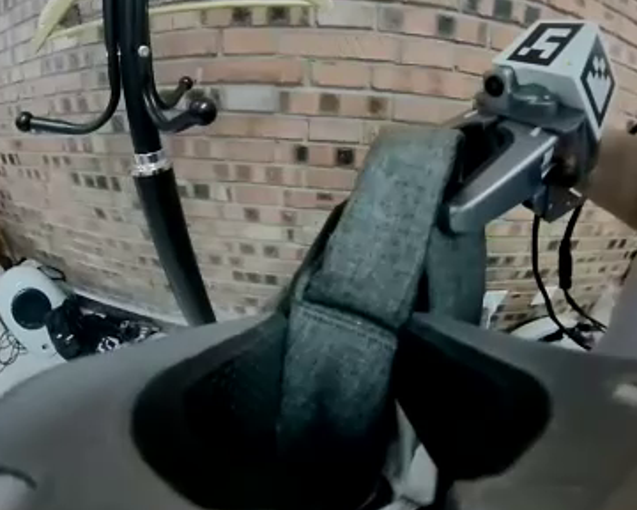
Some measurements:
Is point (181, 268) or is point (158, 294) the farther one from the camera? Farther: point (158, 294)
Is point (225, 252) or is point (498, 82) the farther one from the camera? Farther: point (225, 252)
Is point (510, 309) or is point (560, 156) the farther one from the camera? Farther: point (510, 309)
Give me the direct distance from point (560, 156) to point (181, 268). About 17.2 inches apart.
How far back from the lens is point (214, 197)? Point (214, 197) sits about 26.6 inches away.
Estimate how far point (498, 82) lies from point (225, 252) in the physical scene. ~31.0 inches
